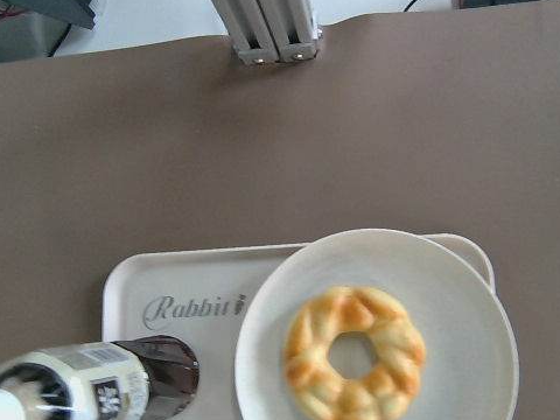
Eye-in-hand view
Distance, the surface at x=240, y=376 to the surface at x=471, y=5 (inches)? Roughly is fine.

around 16 in

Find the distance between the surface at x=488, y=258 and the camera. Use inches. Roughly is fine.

around 16 in

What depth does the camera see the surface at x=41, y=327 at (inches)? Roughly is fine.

around 18 in

